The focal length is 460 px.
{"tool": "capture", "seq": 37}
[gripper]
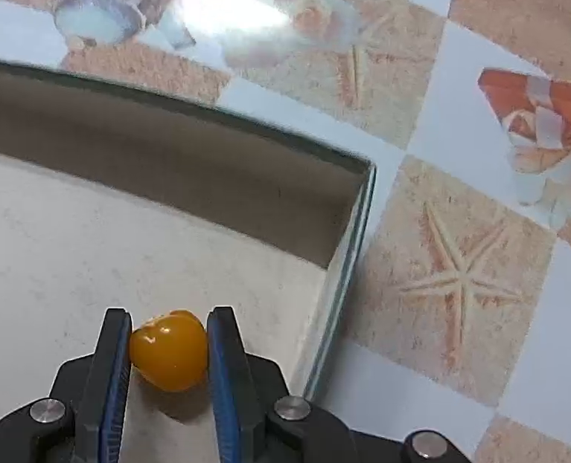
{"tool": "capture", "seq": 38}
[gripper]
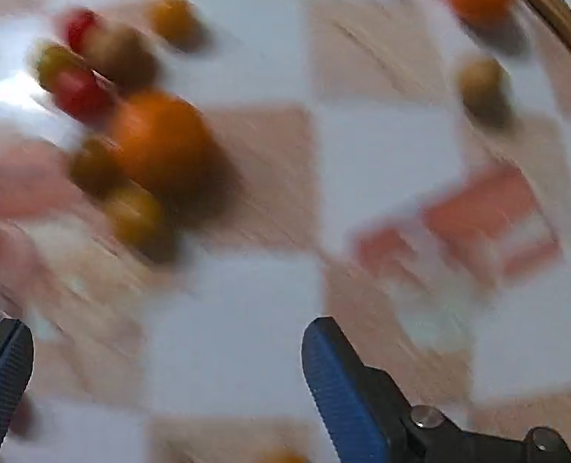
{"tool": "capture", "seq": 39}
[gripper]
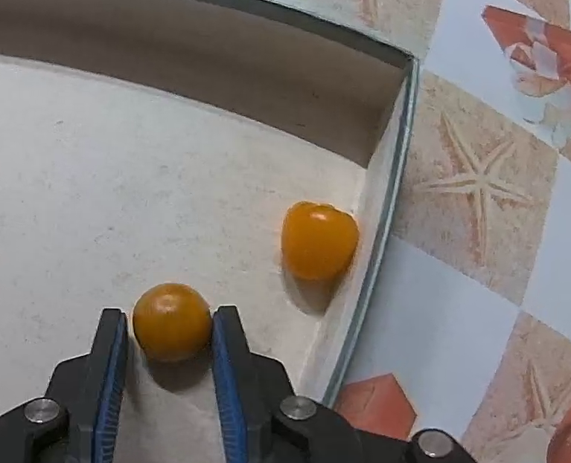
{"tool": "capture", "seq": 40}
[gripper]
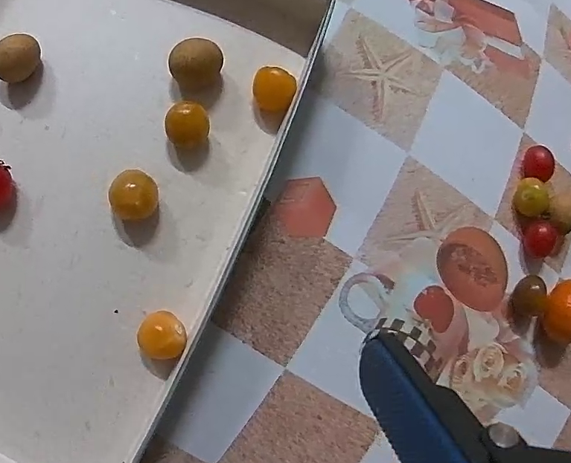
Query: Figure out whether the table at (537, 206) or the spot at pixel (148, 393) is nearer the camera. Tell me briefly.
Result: The spot at pixel (148, 393), I think.
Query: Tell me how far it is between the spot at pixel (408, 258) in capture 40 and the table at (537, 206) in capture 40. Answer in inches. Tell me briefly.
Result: I get 3.5 inches.
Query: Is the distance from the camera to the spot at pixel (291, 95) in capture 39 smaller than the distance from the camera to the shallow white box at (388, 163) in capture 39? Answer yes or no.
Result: No.
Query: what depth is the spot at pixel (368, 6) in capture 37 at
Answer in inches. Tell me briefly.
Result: That's 6.5 inches.
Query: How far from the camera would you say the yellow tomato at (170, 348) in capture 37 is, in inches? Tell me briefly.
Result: I'd estimate 4.2 inches.
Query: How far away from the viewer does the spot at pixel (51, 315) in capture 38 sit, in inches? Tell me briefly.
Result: Maybe 6.6 inches.
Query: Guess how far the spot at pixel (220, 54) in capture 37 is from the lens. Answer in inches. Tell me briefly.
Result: I'd say 6.2 inches.
